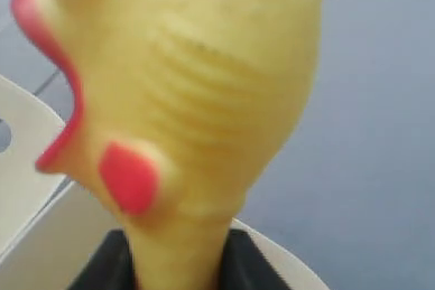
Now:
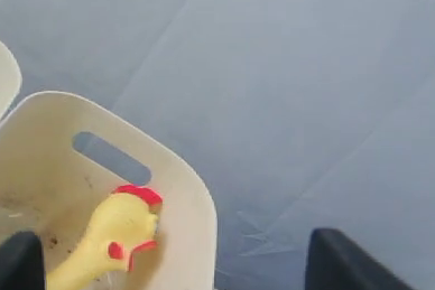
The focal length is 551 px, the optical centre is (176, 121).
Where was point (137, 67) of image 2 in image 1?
hidden
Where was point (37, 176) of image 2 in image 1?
hidden
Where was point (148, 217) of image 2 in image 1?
out of view
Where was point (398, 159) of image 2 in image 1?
out of view
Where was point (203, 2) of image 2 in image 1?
hidden
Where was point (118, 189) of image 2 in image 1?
out of view
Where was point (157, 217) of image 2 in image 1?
out of view
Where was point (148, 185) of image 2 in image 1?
out of view
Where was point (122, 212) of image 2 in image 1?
out of view
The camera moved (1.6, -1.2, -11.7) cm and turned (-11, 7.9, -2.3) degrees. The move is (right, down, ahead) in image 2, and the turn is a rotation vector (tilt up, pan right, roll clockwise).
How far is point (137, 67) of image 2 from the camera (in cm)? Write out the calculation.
In image 1: hidden, so can't triangulate
Depth by eye: about 60.2 cm
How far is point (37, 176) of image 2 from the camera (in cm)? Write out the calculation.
In image 1: hidden, so can't triangulate
Depth by eye: about 47.9 cm
